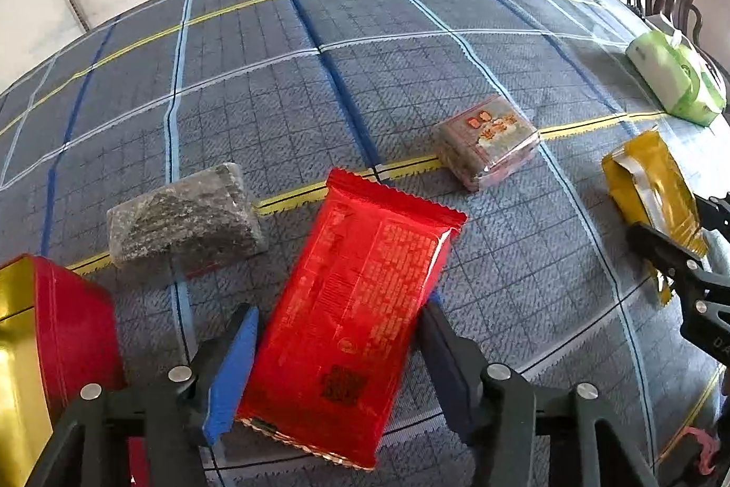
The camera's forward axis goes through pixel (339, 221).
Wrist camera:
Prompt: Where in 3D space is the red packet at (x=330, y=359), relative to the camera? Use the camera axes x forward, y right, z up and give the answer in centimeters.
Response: (10.4, -0.3, -4.5)

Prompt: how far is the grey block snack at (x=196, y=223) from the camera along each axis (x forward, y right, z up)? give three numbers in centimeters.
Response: (10.6, -5.0, 0.1)

